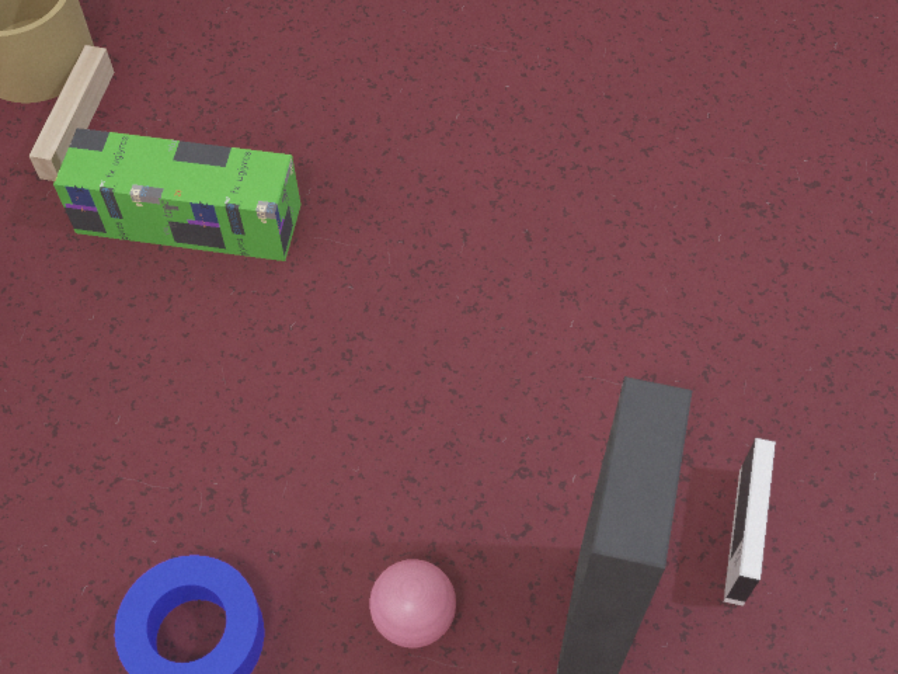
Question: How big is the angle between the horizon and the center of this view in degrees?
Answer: 59

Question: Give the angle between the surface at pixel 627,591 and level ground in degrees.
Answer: 90

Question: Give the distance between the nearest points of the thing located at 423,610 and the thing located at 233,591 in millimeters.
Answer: 45

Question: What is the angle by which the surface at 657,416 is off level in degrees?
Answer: 0

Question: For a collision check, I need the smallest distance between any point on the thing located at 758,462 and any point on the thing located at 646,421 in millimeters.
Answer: 41

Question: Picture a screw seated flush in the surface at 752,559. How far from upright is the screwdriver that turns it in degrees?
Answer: 1

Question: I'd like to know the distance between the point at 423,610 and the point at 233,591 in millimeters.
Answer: 80

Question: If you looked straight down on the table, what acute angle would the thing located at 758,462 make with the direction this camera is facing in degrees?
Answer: 14

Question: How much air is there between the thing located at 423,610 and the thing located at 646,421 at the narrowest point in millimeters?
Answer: 45

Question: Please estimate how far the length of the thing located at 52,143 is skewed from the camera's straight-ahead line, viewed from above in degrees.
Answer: 12

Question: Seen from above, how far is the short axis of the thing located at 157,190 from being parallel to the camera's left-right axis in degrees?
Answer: 81

